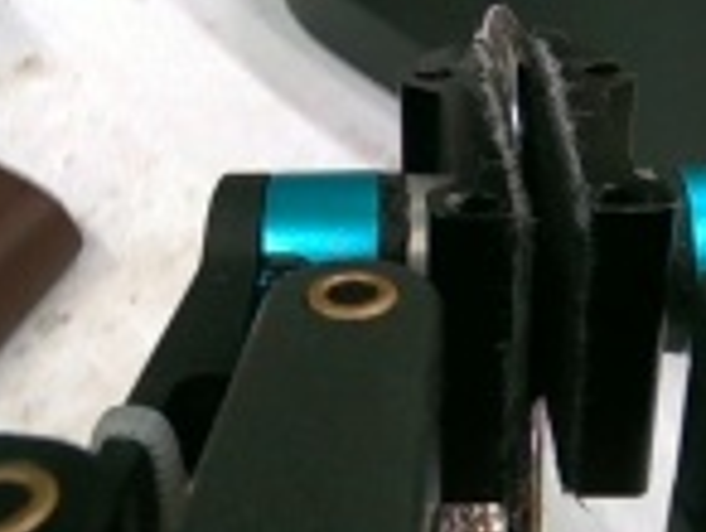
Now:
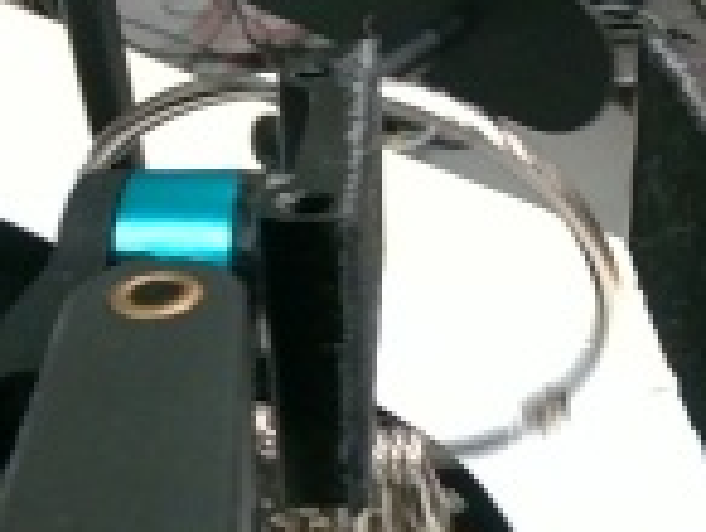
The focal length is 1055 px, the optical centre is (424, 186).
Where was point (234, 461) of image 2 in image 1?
on the gripper
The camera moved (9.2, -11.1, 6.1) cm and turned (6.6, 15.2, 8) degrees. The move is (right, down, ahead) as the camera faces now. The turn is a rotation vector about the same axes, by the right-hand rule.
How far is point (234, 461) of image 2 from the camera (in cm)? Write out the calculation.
Same point in image 1: it moves with the camera, so can't triangulate
Estimated depth ≈ 6.0 cm
